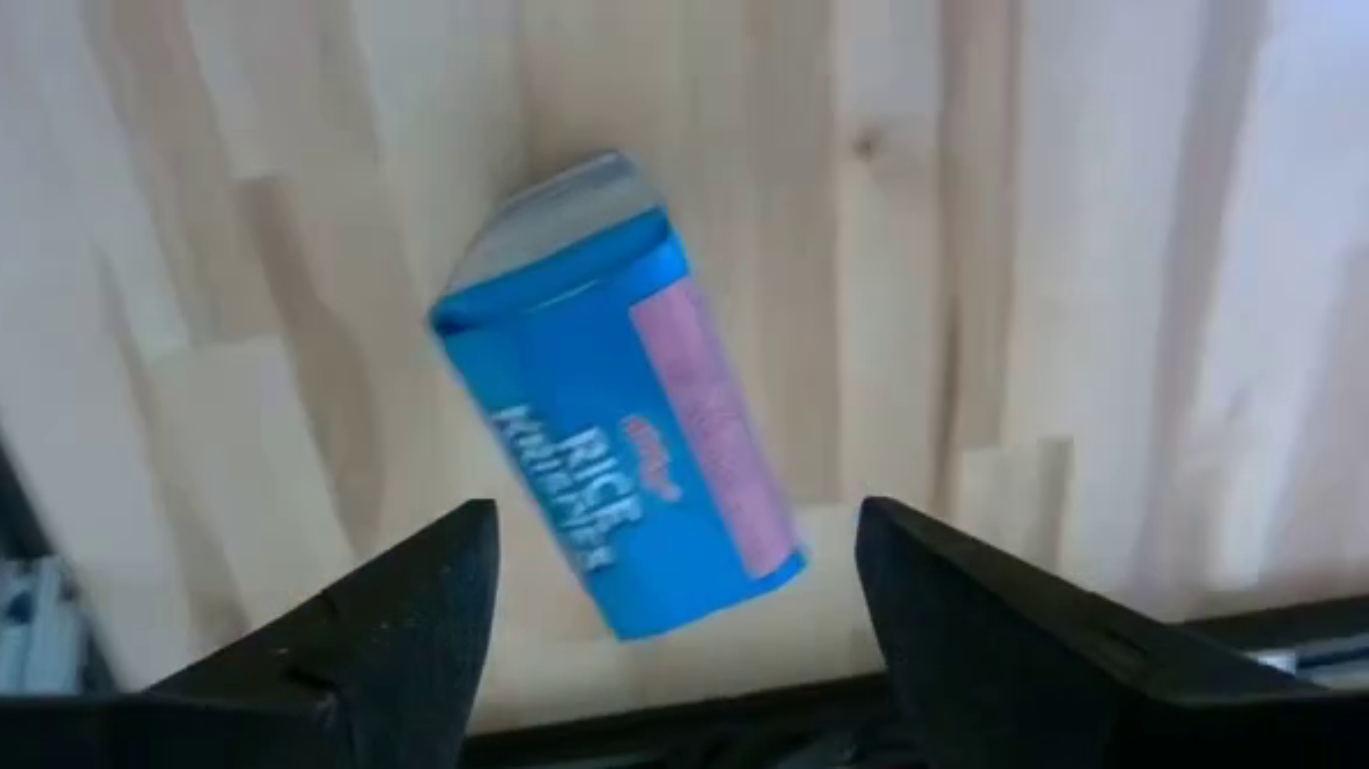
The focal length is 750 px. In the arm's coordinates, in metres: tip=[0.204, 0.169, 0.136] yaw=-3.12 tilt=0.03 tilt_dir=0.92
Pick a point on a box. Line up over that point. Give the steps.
Box: pixel (619, 439)
Going straight down, the gripper lands at: (691, 484)
Error right in the image: about -0.012 m
Error up in the image: about 0.008 m
Image right, in the arm's axes = (cos(yaw), sin(yaw)) = (cos(-3.12), sin(-3.12)) = (-1.000, -0.022)
Image up, in the arm's axes = (-sin(yaw), cos(yaw)) = (0.022, -1.000)
Move = error right * image right + error up * image up = -0.012 * (-1.000, -0.022) + 0.008 * (0.022, -1.000) = (0.012, -0.008) m
New position = tip + move = (0.204, 0.169) + (0.012, -0.008) = (0.216, 0.161) m
Distance to move = sqrt(0.012^2 + (-0.008)^2) = 0.014 m
Lined up to begin with (within 0.02 m)? 0.014 < 0.02, so yes
